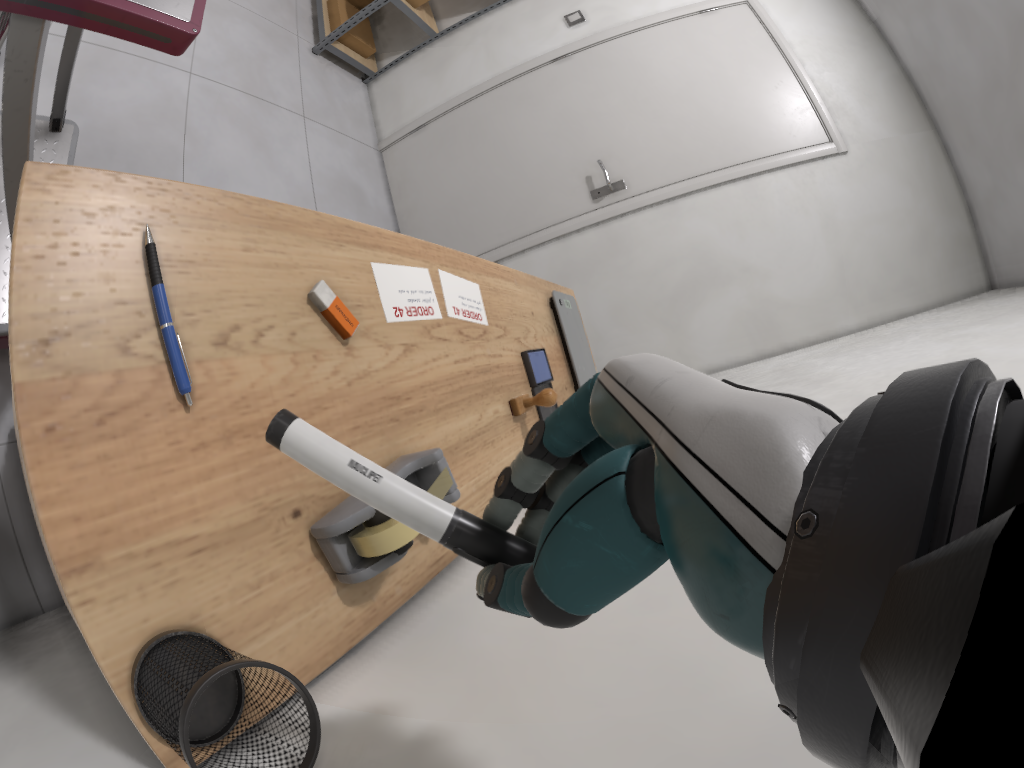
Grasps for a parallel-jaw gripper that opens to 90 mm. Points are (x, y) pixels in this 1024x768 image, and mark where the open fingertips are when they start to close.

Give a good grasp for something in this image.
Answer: [[300, 284], [357, 338]]

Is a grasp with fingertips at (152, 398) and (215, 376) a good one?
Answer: No

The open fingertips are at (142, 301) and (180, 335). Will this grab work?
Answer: No

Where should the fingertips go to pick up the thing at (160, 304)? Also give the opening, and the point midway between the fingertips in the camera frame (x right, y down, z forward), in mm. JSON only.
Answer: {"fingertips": [[142, 319], [178, 311]], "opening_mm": 31, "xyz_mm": [-248, -48, 232]}

